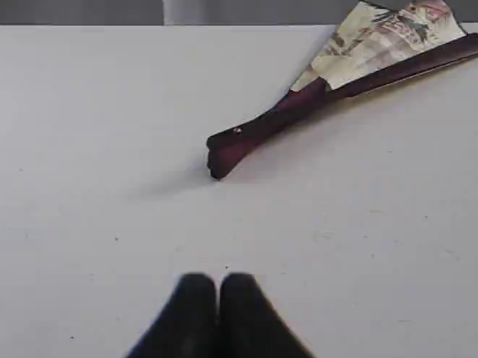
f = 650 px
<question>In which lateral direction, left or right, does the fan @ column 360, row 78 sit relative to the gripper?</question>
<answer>right</answer>
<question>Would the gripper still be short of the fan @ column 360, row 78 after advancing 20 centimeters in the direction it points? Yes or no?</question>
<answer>yes</answer>
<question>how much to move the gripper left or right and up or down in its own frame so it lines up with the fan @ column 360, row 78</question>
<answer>12.1 centimeters to the right, 4.5 centimeters down</answer>
